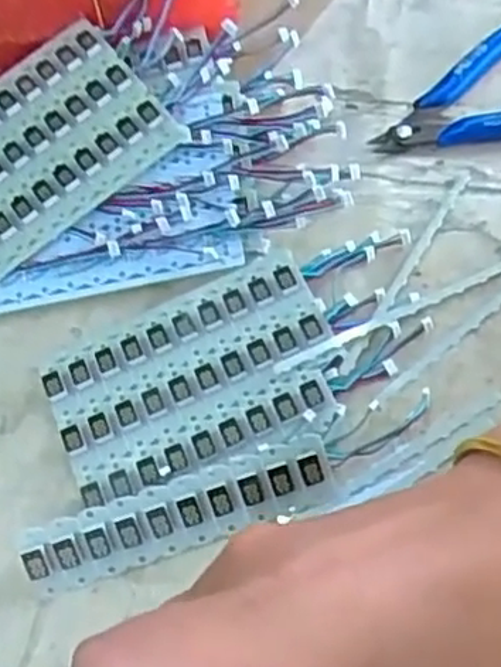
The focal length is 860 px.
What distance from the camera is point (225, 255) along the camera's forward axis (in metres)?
0.416

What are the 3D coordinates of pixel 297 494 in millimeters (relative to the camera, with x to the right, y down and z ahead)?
(19, 66, 345)

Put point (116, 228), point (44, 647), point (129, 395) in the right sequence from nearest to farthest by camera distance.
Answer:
point (44, 647) → point (129, 395) → point (116, 228)

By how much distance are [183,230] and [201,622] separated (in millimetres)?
268

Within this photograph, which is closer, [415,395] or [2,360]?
[415,395]

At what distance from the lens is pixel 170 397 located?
15.11 inches

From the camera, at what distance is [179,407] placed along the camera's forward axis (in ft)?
1.250

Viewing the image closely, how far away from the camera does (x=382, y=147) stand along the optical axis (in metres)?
0.443

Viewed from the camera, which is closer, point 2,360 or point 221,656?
point 221,656

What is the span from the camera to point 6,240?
436mm

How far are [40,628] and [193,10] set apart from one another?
0.327 meters

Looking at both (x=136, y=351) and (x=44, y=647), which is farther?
(x=136, y=351)

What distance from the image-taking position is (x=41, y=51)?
47.6 centimetres

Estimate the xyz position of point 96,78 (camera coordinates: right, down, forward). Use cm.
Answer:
(-7.6, -12.7, 45.7)

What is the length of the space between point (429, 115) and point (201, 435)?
0.211m

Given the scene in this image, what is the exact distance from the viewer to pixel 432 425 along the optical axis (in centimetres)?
35.9

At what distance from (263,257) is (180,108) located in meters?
0.092

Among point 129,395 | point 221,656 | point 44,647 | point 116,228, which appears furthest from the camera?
point 116,228

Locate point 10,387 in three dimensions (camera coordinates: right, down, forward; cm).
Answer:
(-11.0, 2.6, 41.0)

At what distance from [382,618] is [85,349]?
25.0cm

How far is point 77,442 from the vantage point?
15.00 inches

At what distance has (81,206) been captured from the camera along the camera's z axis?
17.15 inches

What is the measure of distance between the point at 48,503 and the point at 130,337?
8.3 centimetres
